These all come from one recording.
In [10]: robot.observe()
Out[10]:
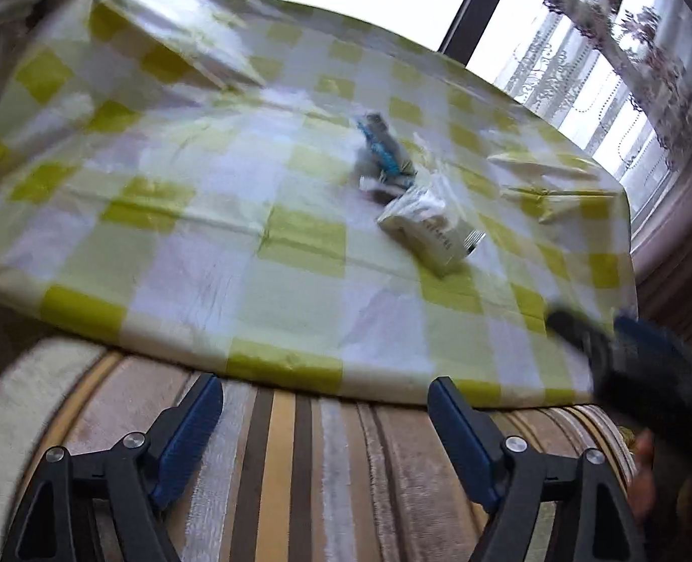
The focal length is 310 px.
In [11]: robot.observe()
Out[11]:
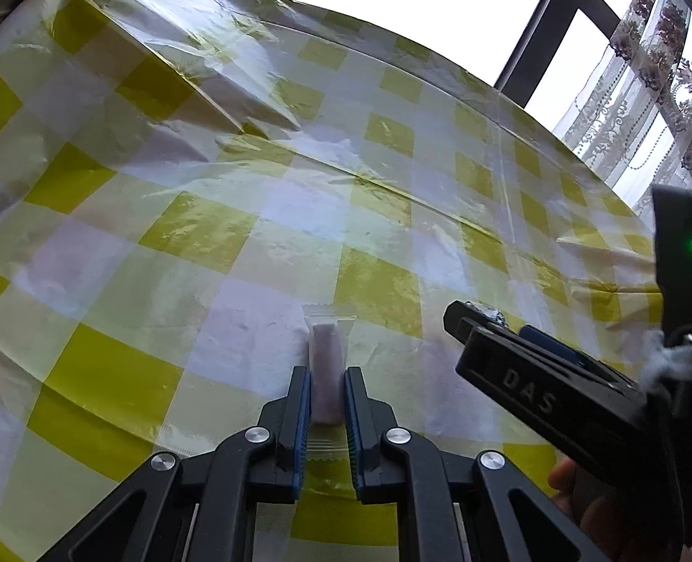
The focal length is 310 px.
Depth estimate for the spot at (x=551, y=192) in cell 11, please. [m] 0.392m
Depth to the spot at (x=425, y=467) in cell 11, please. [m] 0.061m
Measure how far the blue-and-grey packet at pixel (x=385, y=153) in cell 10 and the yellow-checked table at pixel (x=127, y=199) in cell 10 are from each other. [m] 0.217m
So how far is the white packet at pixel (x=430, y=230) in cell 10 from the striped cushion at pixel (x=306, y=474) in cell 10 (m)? 0.188m
